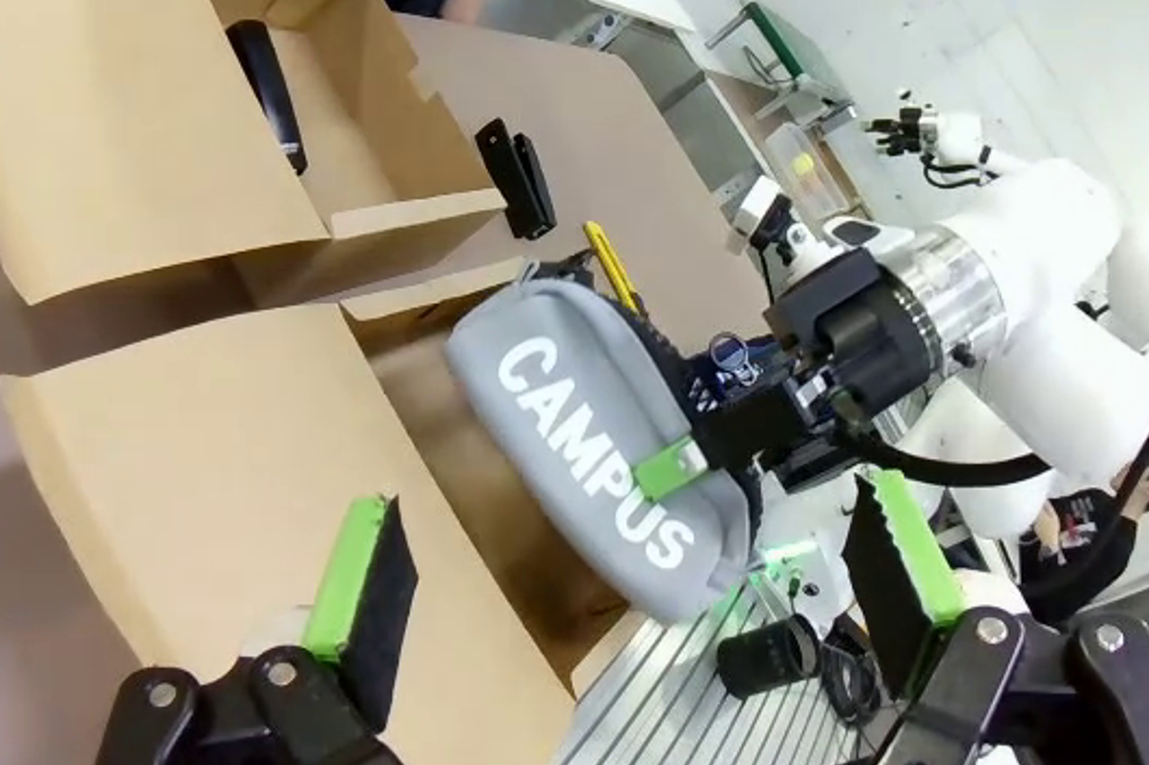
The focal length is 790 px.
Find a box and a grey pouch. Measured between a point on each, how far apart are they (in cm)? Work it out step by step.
Box: pixel (126, 159), depth ~ 32.1 cm
Grey pouch: pixel (560, 378), depth ~ 42.9 cm
Offset across the image ~ 22.9 cm
Depth offset = 42.9 - 32.1 = 10.8 cm
Distance = sqrt(offset across the image**2 + depth offset**2) = sqrt(22.9**2 + 10.8**2) = 25.3 cm
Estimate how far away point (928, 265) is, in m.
0.42
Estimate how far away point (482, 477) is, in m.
0.53
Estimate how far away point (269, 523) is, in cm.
27.8
